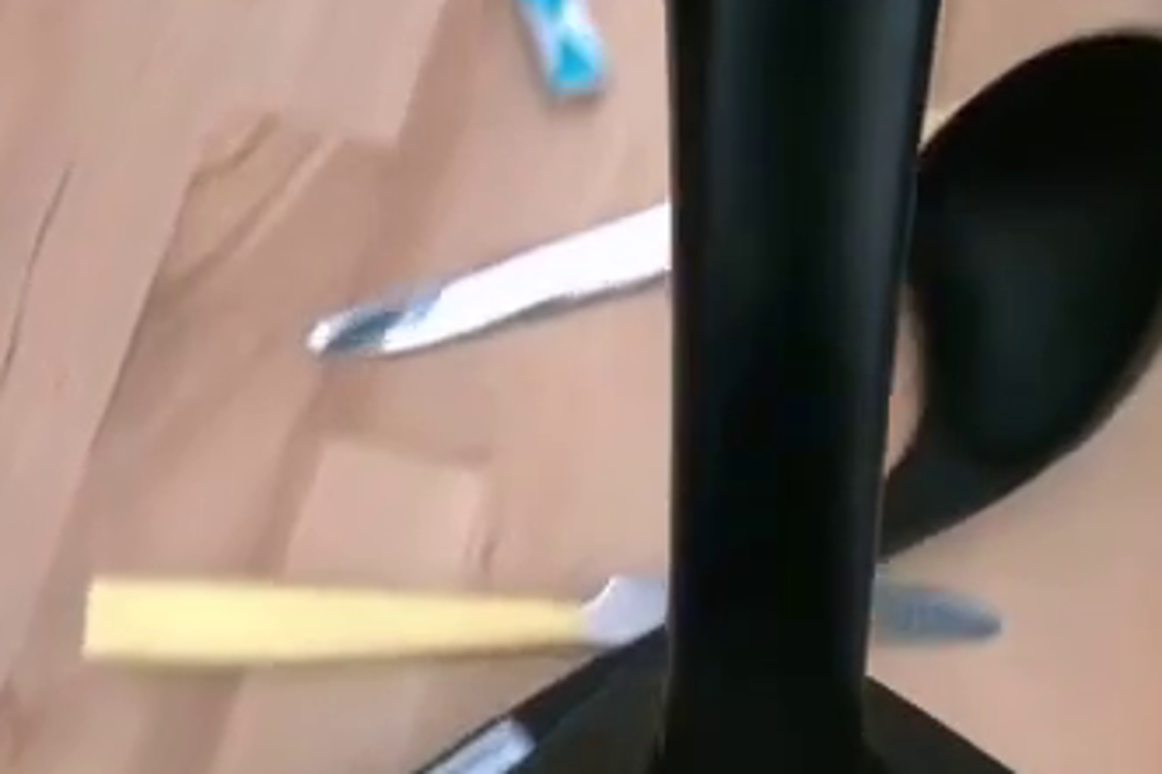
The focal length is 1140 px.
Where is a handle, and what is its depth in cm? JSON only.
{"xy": [162, 621], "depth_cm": 25.0}
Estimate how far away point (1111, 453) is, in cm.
30.3
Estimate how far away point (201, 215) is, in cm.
28.3
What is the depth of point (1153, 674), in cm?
29.1
